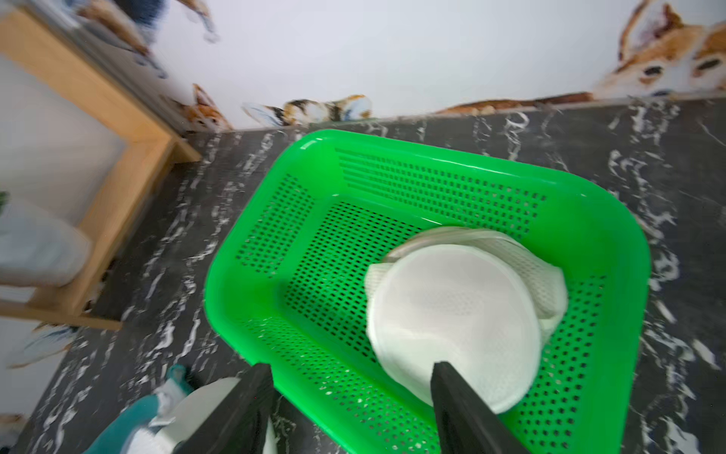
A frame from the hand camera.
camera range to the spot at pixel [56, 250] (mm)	403
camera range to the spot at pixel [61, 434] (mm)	405
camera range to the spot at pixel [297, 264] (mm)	386
